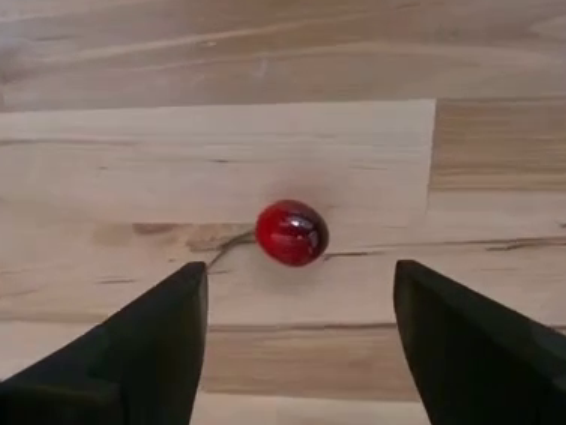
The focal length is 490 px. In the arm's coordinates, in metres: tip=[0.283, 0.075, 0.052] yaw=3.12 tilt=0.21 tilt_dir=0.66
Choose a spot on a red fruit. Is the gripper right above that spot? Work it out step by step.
Red fruit: pixel (290, 226)
Where the gripper would land: (324, 164)
Error right in the image ≈ -0.009 m
Error up in the image ≈ -0.015 m
Image right, in the arm's axes = (cos(yaw), sin(yaw)) = (cos(3.12), sin(3.12)) = (-1.000, 0.022)
Image up, in the arm's axes = (-sin(yaw), cos(yaw)) = (-0.022, -1.000)
Move = error right × image right + error up × image up = -0.009 × (-1.000, 0.022) + (-0.015) × (-0.022, -1.000) = (0.009, 0.015) m
New position = tip + move = (0.283, 0.075) + (0.009, 0.015) = (0.292, 0.090) m
Length of the move = √(0.009² + 0.015²) = 0.017 m
Lined up (within 0.02 m)? 0.017 < 0.02, so yes
